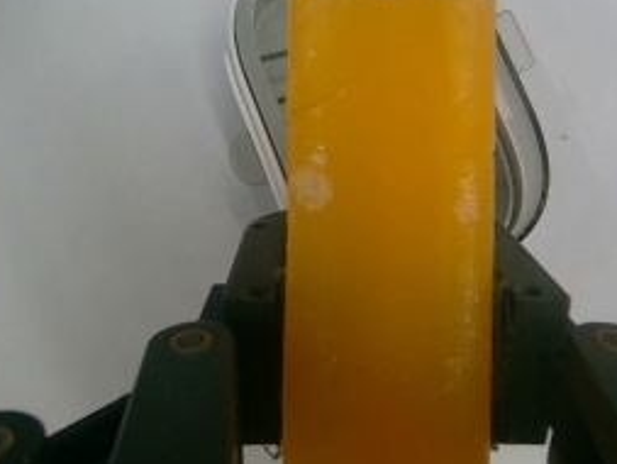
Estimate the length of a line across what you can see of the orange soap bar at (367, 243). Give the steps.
Actual size ≈ 2.8 cm
Edges: (288, 242), (490, 245)
Apparent size = √((490 - 288)² + (245 - 242)²) = 202 px
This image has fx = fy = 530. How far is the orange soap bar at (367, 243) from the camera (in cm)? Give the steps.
Depth = focal length · actual size / apparent size = 530 · 2.8 / 202 = 7.3 cm
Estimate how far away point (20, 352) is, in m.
0.22
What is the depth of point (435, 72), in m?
0.07
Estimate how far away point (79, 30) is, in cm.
22.8
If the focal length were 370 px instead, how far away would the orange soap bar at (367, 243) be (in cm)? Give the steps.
Depth = focal length · actual size / apparent size = 370 · 2.8 / 202 = 5.1 cm
